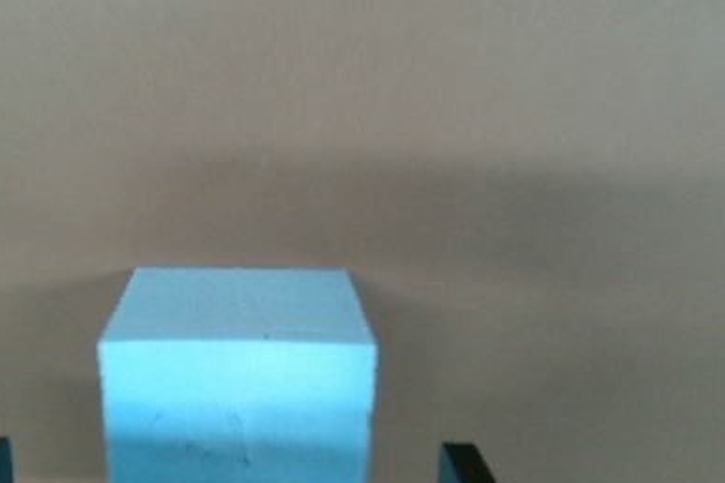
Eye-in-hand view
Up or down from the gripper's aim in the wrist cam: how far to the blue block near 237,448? 0.3 cm up
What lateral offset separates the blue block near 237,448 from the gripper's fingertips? 0.1 cm right
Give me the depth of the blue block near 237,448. Roughly 16.3 cm
